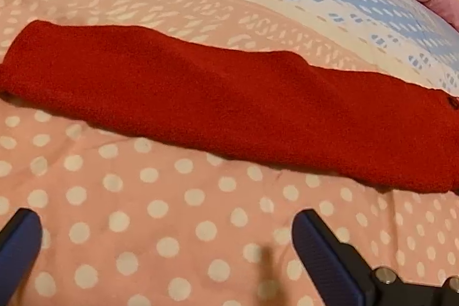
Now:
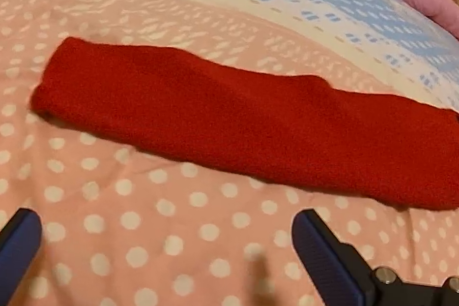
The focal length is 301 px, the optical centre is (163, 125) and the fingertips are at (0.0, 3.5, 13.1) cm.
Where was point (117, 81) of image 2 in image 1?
[77, 59]
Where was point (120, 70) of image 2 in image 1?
[82, 49]
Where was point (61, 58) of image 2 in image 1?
[24, 40]
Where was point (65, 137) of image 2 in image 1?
[21, 115]
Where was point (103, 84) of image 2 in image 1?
[62, 63]
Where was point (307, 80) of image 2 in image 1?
[281, 56]
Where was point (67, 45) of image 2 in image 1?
[32, 27]
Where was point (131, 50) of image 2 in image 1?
[96, 30]
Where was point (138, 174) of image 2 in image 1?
[90, 150]
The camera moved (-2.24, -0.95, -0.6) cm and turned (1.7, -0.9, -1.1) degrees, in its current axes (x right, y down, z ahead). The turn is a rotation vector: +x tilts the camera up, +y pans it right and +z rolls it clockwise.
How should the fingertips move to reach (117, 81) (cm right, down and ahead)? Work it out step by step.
Match in image 1: (77, 59)
Lens distortion: too large to triangulate
Depth by eye ~ 20.1 cm
Right of the camera = (x - centre x) * depth / focal length = (117 - 163) * 20.1 / 301 = -3.1 cm
Down from the camera = (y - centre y) * depth / focal length = (81 - 125) * 20.1 / 301 = -2.9 cm
From the fingertips = (right, down, depth) - fingertips = (-3.1, -2.9, 20.1) - (0.0, 3.5, 13.1) = (-3.1, -6.4, 7.0) cm
Would closing now pinch that exact spot? no
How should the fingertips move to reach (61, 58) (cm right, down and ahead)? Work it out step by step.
Match in image 1: (24, 40)
Lens distortion: too large to triangulate
Depth by eye ~ 20.5 cm
Right of the camera ~ -7.4 cm
Down from the camera ~ -4.8 cm
From the fingertips = (right, down, depth) - fingertips = (-7.4, -4.8, 20.5) - (0.0, 3.5, 13.1) = (-7.4, -8.3, 7.4) cm
Would closing now pinch that exact spot? no
